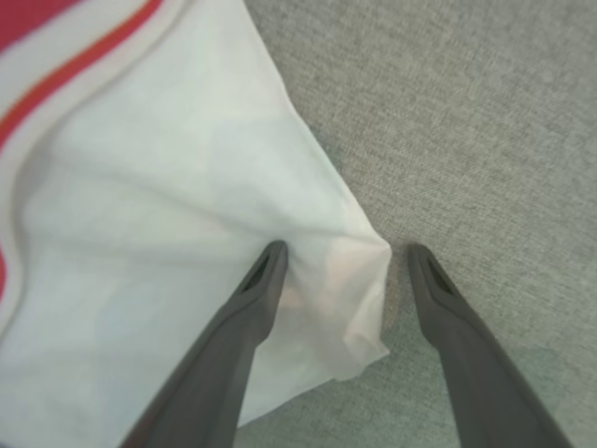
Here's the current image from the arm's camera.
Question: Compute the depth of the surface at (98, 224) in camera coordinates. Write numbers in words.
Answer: Four inches

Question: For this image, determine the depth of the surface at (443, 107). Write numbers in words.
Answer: Three inches

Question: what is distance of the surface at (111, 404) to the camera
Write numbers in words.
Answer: Four inches

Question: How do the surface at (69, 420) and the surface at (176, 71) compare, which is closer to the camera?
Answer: The surface at (176, 71)

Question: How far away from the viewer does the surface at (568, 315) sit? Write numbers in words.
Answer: Four inches

